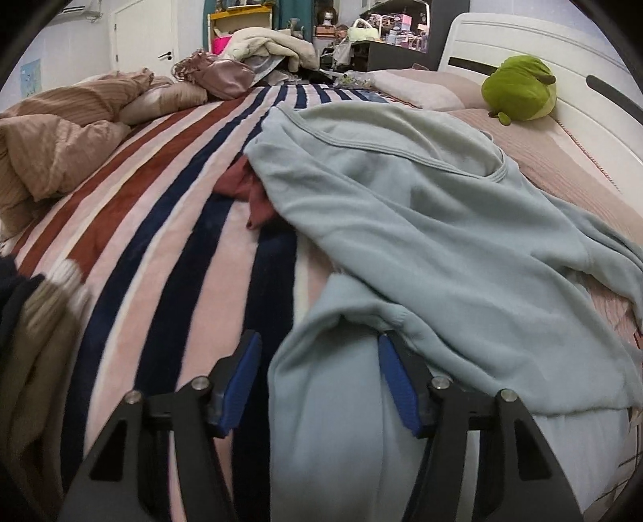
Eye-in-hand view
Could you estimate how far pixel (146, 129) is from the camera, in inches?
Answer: Maybe 19.1 in.
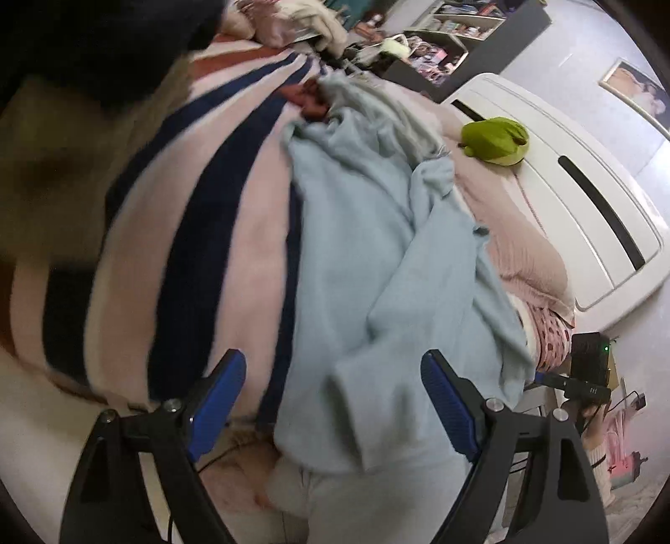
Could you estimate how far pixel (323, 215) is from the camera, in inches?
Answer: Maybe 7.3 in.
